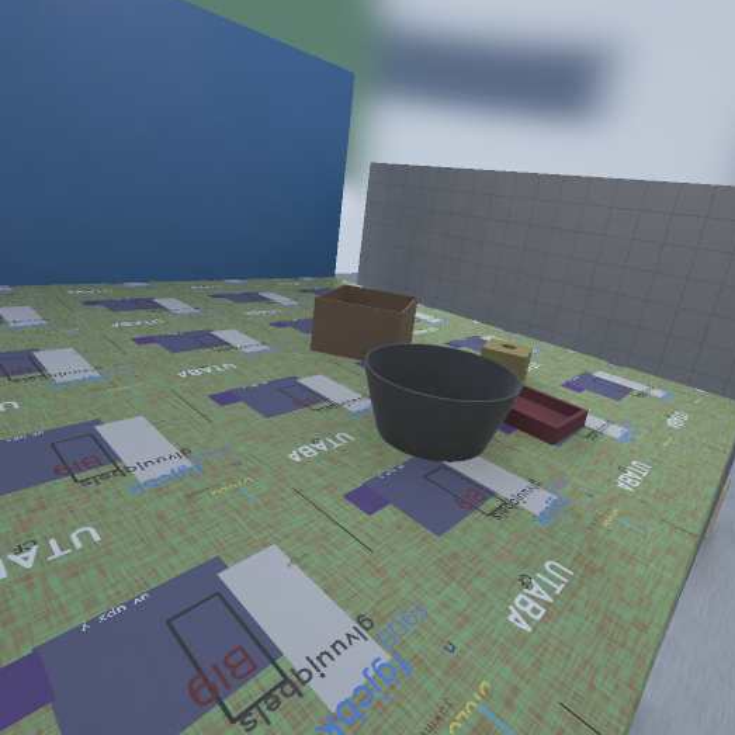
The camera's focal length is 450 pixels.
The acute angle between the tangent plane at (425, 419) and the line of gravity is 17°.
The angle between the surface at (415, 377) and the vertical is 17°.
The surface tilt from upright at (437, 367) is 17°.
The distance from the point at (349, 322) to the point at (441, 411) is 0.302 m.
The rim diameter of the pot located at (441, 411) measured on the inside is 0.156 m.
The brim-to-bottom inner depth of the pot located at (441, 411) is 0.068 m.
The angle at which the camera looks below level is 20°.
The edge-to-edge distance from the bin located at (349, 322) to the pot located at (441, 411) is 0.111 m.
